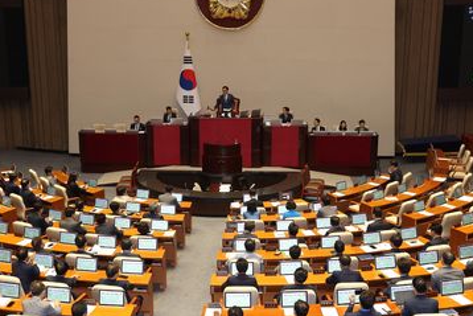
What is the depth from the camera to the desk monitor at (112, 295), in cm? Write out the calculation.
Edges: (97, 296), (126, 297)
Physical size across the line of sight: about 38.5 cm
Size in the image = sqrt((126 - 97)^2 + (297 - 296)^2) = 29 px
Focal length: about 690 px
Distance from the camera = focal length * physical size / size in the image = 690 * 38.5 / 29 = 916.0 cm
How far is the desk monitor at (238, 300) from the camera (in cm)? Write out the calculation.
Edges: (223, 301), (253, 301)
Physical size across the line of sight: about 40.3 cm
Size in the image = 253 - 223 = 30 px
Distance from the camera = focal length * physical size / size in the image = 690 * 40.3 / 30 = 926.9 cm
